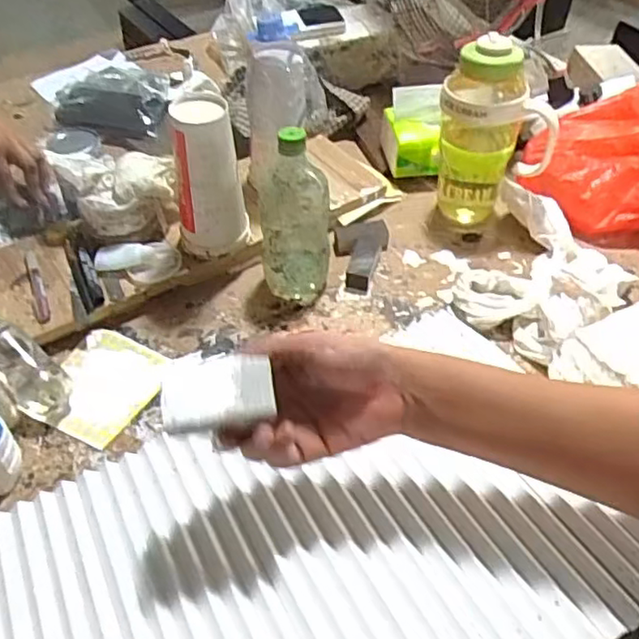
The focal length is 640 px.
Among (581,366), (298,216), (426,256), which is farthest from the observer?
(426,256)

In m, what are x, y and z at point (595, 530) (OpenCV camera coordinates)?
(0.190, 0.145, 0.439)

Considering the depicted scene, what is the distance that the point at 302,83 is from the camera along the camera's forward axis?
2.520ft

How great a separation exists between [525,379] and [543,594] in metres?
0.137

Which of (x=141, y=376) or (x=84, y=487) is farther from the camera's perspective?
(x=141, y=376)

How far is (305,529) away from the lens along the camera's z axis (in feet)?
1.460

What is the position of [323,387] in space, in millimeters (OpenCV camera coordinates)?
(3, 45, 420)

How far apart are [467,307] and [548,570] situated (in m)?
0.343

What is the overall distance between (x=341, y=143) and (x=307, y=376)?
2.018ft

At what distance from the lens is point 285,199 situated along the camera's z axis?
0.659 meters

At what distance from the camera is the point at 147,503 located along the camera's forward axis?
0.463 m

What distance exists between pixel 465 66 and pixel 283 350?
46.3 cm

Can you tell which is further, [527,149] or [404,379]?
[527,149]

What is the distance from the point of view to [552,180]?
2.662 feet

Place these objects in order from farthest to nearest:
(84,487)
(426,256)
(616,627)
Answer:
(426,256) → (84,487) → (616,627)

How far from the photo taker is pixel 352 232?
80.6 cm

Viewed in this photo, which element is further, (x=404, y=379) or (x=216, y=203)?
(x=216, y=203)

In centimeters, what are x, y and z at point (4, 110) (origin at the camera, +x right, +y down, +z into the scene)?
(-47.6, -31.6, 96.5)

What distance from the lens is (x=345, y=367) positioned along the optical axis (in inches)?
16.20

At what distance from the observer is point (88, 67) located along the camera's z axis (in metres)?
1.020

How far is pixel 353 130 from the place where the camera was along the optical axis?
96.6 cm

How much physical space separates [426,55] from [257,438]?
830mm

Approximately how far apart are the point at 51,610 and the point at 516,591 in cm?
30.1
